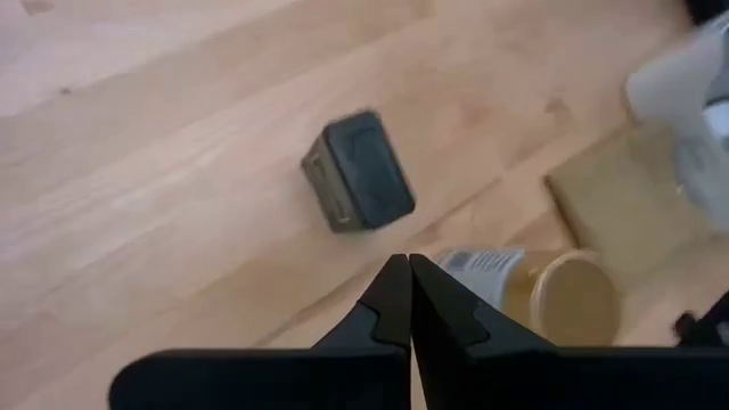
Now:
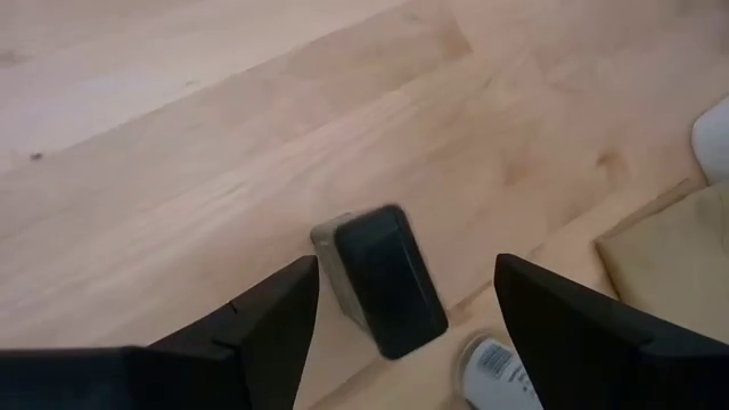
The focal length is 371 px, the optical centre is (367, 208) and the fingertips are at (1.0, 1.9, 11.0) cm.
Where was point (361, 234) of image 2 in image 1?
[345, 129]
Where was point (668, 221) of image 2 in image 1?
[604, 152]
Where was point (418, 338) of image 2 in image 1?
[392, 212]
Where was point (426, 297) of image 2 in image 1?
[395, 176]
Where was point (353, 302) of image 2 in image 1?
[343, 199]
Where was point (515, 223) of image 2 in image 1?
[476, 159]
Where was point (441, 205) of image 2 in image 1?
[412, 142]
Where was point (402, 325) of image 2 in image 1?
[378, 200]
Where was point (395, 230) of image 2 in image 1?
[372, 126]
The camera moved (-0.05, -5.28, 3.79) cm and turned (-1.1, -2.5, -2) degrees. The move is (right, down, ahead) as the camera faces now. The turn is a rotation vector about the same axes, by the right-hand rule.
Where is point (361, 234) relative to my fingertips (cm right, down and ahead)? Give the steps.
In image 1: (345, 129)
Lens distortion: small
Corrected for the turn = (345, 129) rotated by (1.1, 2.5, 2) degrees = (364, 121)
Disparity in y = 121 - 234 = -113 px
Pixels from centre = 121 - 208 = -87 px
Depth = (focal length × move down - pixels from centre × move ahead) / disparity = (371 × (-5.28) - (-87) × 3.79) / (-113) = (-1958.88 - (-329.73)) / (-113) = -1629.15 / (-113) = 14.4 cm
Right of the camera = (x - centre x) × depth / focal length = (361 - 367) × 14.4 / 371 = -0.2 cm
Down from the camera = (y - centre y) × depth / focal length = (234 - 208) × 14.4 / 371 = 1.0 cm
Offset = (right, down, depth) - fingertips = (-0.2, 1.0, 14.4) - (1.0, 1.9, 11.0) = (-1.2, -0.9, 3.4) cm
Between the fingers? no
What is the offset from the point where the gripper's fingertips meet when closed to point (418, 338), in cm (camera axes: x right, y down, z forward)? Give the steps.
In image 1: (392, 212)
Lens distortion: small
Corrected for the turn = (392, 212) rotated by (1.1, 2.5, 2) degrees = (408, 206)
Disparity in y = 206 - 338 = -132 px
Pixels from centre = 206 - 208 = -2 px
Depth = (focal length × move down - pixels from centre × move ahead) / disparity = (371 × (-5.28) - (-2) × 3.79) / (-132) = (-1958.88 - (-7.58)) / (-132) = -1951.3 / (-132) = 14.8 cm
Right of the camera = (x - centre x) × depth / focal length = (418 - 367) × 14.8 / 371 = 2.0 cm
Down from the camera = (y - centre y) × depth / focal length = (338 - 208) × 14.8 / 371 = 5.2 cm
Offset = (right, down, depth) - fingertips = (2.0, 5.2, 14.8) - (1.0, 1.9, 11.0) = (1.0, 3.3, 3.8) cm
Between the fingers? no
